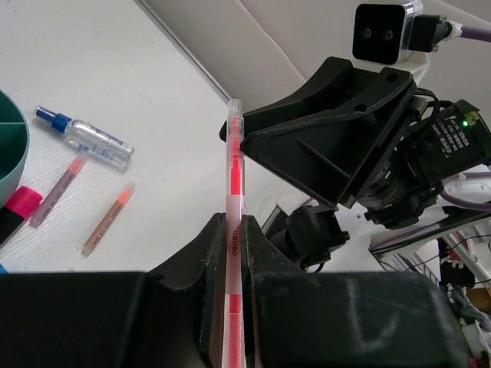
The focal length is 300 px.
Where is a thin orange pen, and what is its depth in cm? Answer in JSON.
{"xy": [93, 241], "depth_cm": 36.4}
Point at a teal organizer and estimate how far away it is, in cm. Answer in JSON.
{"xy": [14, 133], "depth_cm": 29.5}
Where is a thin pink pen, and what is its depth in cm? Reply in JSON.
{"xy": [235, 179], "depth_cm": 15.1}
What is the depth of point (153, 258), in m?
0.409
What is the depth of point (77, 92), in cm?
45.8
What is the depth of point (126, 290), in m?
0.035
